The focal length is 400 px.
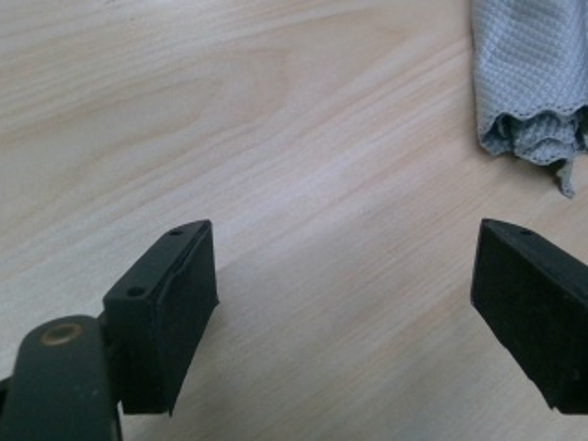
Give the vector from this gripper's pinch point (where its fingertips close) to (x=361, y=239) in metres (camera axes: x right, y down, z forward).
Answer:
(0.010, -0.001, 0.021)

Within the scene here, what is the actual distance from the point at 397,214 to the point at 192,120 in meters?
0.08

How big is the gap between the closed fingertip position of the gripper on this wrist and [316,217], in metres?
0.02

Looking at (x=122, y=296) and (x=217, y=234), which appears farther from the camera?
(x=217, y=234)

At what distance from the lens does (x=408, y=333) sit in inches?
4.93

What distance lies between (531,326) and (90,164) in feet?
0.42

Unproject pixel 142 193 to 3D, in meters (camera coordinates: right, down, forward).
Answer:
(-0.048, -0.008, 0.128)

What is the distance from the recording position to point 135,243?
0.12 metres

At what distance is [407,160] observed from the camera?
147 mm

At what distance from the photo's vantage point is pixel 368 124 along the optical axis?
151 mm

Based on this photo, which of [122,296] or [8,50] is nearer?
[122,296]

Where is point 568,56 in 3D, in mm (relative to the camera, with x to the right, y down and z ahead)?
(99, -59, 140)

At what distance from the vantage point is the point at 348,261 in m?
0.13

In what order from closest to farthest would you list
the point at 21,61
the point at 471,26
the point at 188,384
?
the point at 188,384, the point at 21,61, the point at 471,26

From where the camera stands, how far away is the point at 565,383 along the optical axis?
68 mm

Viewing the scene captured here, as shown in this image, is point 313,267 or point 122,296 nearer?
point 122,296

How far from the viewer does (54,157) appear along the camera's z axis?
0.418 feet

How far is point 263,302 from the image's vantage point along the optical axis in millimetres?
122

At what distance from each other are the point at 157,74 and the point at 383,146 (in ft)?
0.28

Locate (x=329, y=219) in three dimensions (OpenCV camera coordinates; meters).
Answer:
(0.012, 0.000, 0.134)

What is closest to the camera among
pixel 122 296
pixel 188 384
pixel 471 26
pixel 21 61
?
pixel 122 296

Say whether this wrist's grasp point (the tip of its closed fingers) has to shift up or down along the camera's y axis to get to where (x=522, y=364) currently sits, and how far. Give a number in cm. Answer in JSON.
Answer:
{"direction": "down", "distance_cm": 2.2}

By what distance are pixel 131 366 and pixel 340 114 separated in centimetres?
11.4

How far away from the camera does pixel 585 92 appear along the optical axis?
0.14 metres

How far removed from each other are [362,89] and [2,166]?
12.6 centimetres

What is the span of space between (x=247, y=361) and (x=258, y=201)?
0.05 m

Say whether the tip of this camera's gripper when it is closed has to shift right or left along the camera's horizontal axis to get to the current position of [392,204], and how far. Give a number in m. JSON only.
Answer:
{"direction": "right", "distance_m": 0.022}
